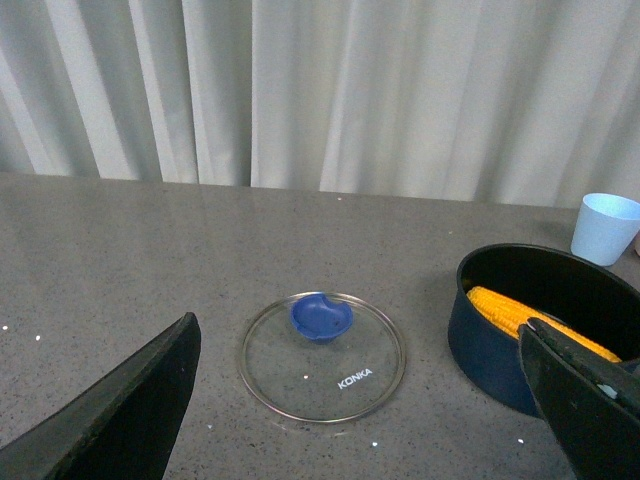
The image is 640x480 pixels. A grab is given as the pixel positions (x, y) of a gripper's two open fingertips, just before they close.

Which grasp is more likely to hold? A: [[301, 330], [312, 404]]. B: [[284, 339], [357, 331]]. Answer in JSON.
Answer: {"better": "B", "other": "finger_hits_object"}

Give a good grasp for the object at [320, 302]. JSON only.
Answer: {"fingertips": [[280, 334], [362, 336]]}

